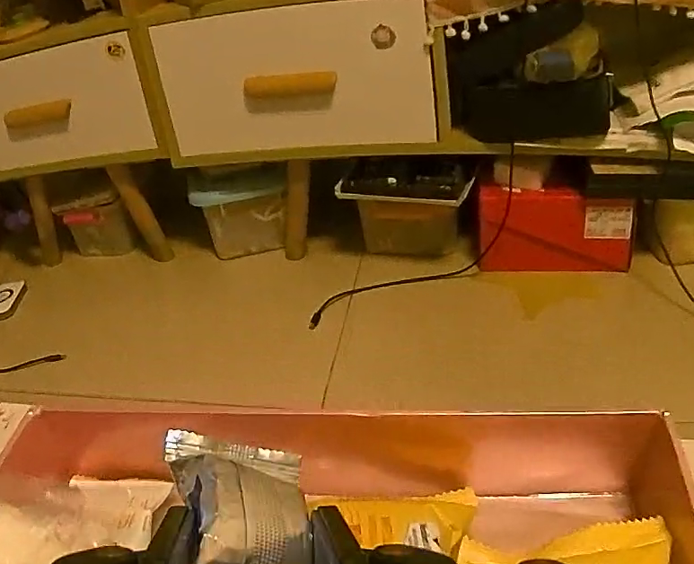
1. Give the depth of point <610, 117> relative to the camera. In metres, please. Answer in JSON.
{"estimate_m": 0.829}
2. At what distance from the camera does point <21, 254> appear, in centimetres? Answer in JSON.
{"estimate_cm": 115.9}
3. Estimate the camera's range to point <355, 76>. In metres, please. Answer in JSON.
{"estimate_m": 0.839}
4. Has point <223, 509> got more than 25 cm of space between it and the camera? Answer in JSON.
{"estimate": false}
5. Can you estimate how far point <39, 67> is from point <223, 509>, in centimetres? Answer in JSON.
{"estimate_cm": 93.2}
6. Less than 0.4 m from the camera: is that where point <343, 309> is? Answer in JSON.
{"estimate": false}
